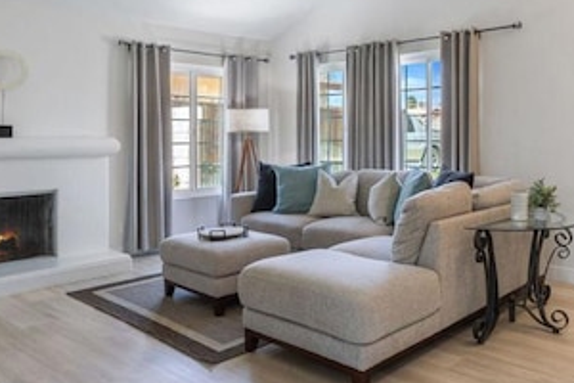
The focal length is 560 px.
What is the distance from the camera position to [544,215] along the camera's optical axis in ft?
10.7

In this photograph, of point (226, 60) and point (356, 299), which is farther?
point (226, 60)

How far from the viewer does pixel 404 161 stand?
534cm

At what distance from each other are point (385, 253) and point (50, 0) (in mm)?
3671

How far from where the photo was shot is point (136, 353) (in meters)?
3.34

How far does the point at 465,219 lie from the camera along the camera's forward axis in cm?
307

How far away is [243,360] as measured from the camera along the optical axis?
3145 millimetres

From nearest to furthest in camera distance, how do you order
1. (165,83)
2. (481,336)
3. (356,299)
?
(356,299) → (481,336) → (165,83)

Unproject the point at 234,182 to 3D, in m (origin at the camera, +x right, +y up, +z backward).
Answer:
(-0.54, 0.12, -6.41)

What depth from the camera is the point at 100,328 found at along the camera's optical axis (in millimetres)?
3762

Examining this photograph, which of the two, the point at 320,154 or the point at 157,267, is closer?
the point at 157,267

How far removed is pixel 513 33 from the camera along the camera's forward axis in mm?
4272

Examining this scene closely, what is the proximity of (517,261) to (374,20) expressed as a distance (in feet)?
9.80

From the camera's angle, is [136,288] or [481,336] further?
[136,288]

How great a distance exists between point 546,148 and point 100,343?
11.1ft

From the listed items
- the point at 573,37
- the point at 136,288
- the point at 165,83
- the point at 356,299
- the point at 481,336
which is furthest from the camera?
the point at 165,83

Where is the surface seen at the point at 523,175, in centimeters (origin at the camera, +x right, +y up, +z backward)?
(195, 13, -432)

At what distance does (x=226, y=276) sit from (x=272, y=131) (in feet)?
10.6

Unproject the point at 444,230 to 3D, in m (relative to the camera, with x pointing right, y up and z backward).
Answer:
(0.86, -0.21, -2.94)

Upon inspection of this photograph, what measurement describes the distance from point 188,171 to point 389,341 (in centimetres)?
398

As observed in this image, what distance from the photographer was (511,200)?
10.9 ft

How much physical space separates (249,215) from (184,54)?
1.97 metres

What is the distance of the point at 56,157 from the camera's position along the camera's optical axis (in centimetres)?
494
